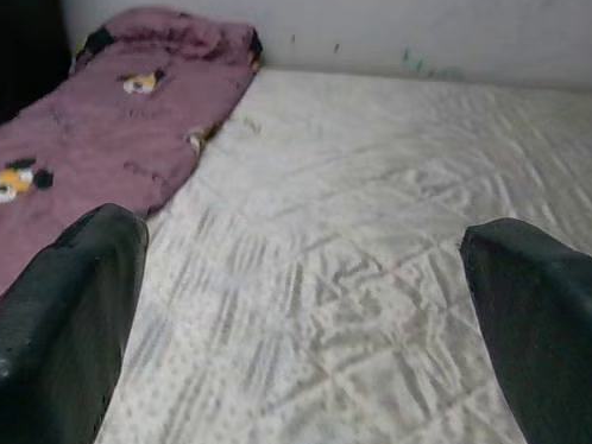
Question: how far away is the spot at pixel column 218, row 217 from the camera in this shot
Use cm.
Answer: It's roughly 76.0 centimetres from the lens.

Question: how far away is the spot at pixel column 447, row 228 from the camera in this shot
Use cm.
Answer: It's roughly 76.4 centimetres from the lens.

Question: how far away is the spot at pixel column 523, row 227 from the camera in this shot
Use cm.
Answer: It's roughly 9.7 centimetres from the lens.

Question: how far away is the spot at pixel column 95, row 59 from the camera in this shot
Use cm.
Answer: It's roughly 124.6 centimetres from the lens.

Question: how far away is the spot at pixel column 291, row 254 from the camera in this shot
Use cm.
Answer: It's roughly 69.6 centimetres from the lens.

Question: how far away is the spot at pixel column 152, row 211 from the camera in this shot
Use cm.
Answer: It's roughly 75.6 centimetres from the lens.

